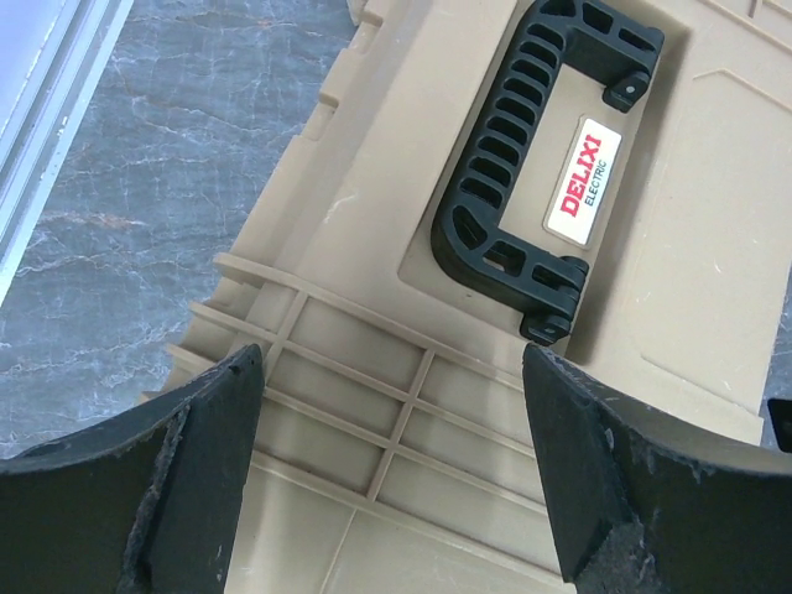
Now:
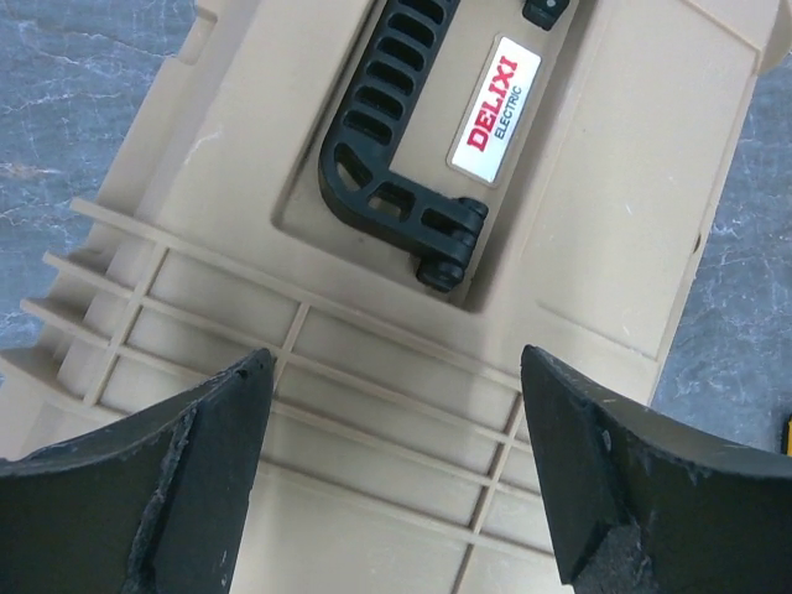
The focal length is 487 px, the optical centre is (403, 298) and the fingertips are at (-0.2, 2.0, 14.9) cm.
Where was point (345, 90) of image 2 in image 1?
[457, 163]
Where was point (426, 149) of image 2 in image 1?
[525, 213]
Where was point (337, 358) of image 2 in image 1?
[457, 403]
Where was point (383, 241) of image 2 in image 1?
[487, 297]
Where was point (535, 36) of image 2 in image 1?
[614, 118]
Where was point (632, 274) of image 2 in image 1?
[729, 329]
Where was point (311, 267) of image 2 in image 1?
[433, 318]
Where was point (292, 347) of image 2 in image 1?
[418, 392]
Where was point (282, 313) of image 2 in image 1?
[409, 360]
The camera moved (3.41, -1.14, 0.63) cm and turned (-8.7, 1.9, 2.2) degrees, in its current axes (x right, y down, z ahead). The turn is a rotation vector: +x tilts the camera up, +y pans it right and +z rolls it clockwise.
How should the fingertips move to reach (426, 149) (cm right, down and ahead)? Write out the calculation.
Match in image 1: (525, 213)
Lens distortion: small
Corrected for the turn = (525, 213) rotated by (8.7, -1.9, -2.2) degrees = (508, 131)
Parallax in x = 508 - 426 = 82 px
Pixels from centre = 508 - 403 = 105 px
Depth = (focal length * move right - pixels from centre * move ahead) / parallax = (487 * 3.41 - 105 * 0.63) / 82 = (1660.67 - 66.15) / 82 = 1594.52 / 82 = 19.4 cm
Right of the camera = (x - centre x) * depth / focal length = (426 - 403) * 19.4 / 487 = 0.9 cm
Down from the camera = (y - centre y) * depth / focal length = (149 - 298) * 19.4 / 487 = -5.9 cm
Offset = (right, down, depth) - fingertips = (0.9, -5.9, 19.4) - (-0.2, 2.0, 14.9) = (1.1, -7.9, 4.5) cm
Between the fingers? no
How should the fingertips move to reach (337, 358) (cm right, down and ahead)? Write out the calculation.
Match in image 1: (457, 403)
Lens distortion: small
Corrected for the turn = (457, 403) rotated by (8.7, -1.9, -2.2) degrees = (442, 326)
Parallax in x = 442 - 337 = 105 px
Pixels from centre = 442 - 403 = 39 px
Depth = (focal length * move right - pixels from centre * move ahead) / parallax = (487 * 3.41 - 39 * 0.63) / 105 = (1660.67 - 24.57) / 105 = 1636.1 / 105 = 15.6 cm
Right of the camera = (x - centre x) * depth / focal length = (337 - 403) * 15.6 / 487 = -2.1 cm
Down from the camera = (y - centre y) * depth / focal length = (358 - 298) * 15.6 / 487 = 1.9 cm
Offset = (right, down, depth) - fingertips = (-2.1, 1.9, 15.6) - (-0.2, 2.0, 14.9) = (-1.9, -0.1, 0.7) cm
Between the fingers? yes
